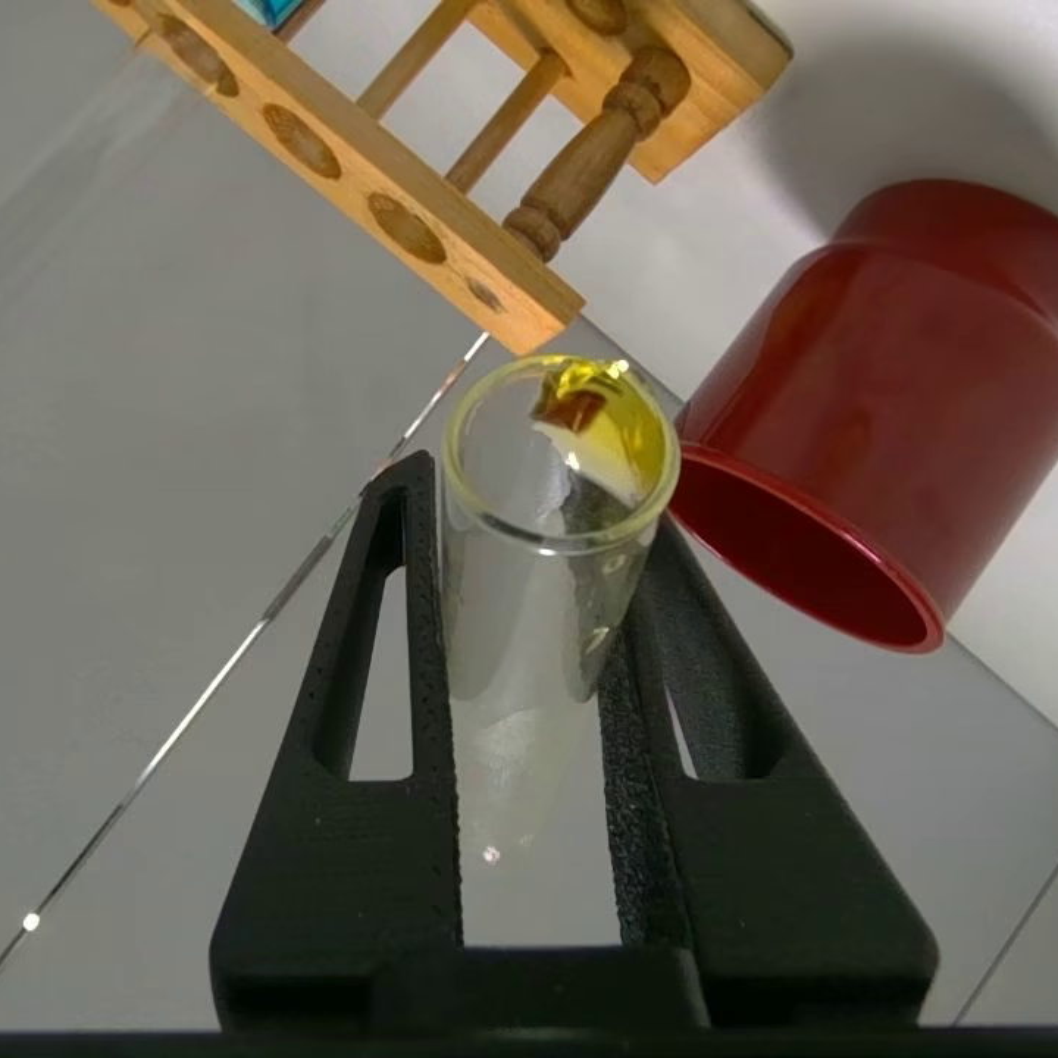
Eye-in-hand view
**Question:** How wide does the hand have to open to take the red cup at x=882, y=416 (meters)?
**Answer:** Approximately 0.073 meters.

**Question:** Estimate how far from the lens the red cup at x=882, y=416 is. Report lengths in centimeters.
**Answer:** Around 20.1 centimeters.

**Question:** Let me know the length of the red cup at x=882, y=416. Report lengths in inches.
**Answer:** 4.5 inches or so.

